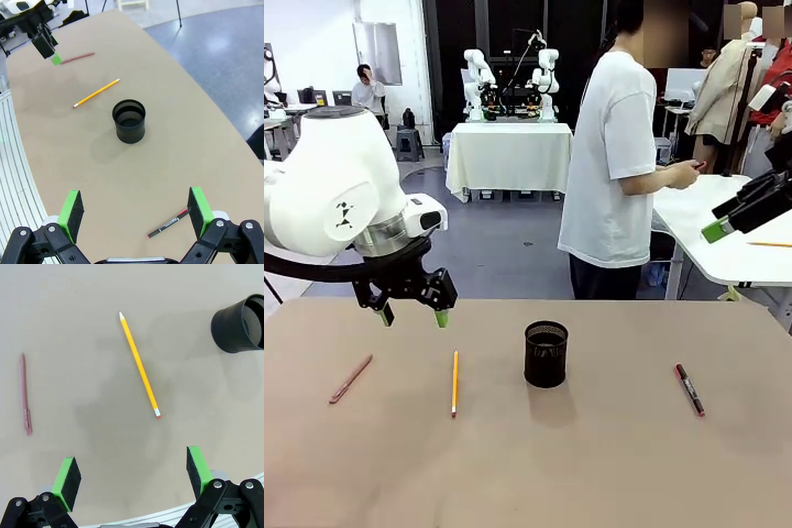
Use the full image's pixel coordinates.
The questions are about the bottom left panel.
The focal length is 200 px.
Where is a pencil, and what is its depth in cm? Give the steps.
Position in the image: (139, 364)
Opposite edges: (119, 312), (159, 418)
Apparent size = √((159 - 119)² + (418 - 312)²) = 113 px
Real size ≈ 18.5 cm
Distance from the camera = focal length × real size / apparent size = 200 × 18.5 / 113 = 32.7 cm
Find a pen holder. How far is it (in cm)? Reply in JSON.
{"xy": [248, 323], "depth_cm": 27.8}
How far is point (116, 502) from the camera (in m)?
0.358
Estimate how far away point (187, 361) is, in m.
0.320
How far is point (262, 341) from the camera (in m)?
0.262
